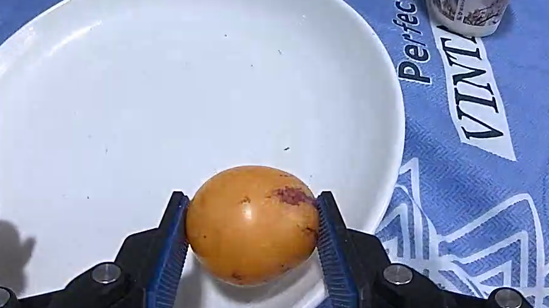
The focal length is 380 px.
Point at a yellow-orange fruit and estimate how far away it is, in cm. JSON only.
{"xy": [252, 221], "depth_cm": 10.1}
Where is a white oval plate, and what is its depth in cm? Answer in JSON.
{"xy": [163, 78], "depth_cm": 21.9}
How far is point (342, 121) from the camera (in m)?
0.17
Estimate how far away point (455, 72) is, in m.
0.20
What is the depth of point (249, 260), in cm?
10.0
